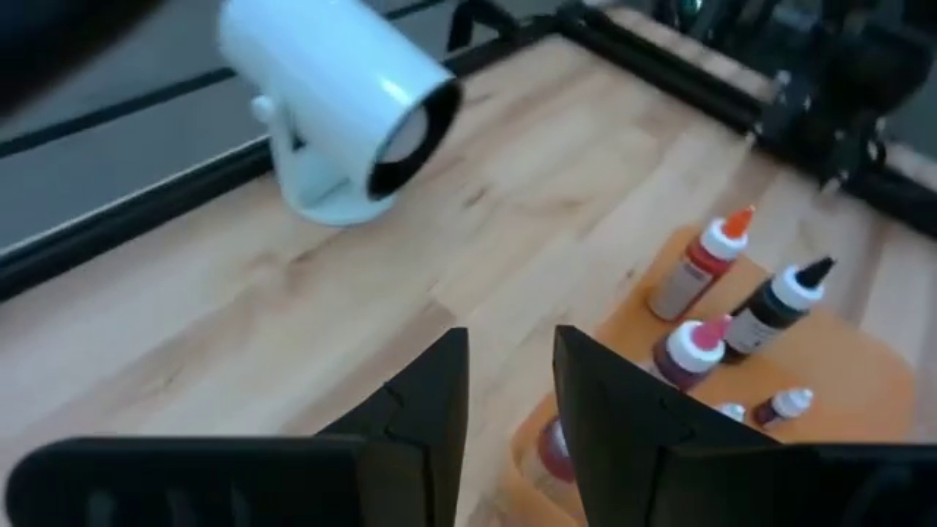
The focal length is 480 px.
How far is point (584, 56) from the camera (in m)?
0.673
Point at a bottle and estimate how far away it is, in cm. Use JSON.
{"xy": [710, 253], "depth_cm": 33.9}
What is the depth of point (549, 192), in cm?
48.0
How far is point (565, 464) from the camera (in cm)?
23.0
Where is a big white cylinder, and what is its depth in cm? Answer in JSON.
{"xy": [369, 94], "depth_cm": 29.6}
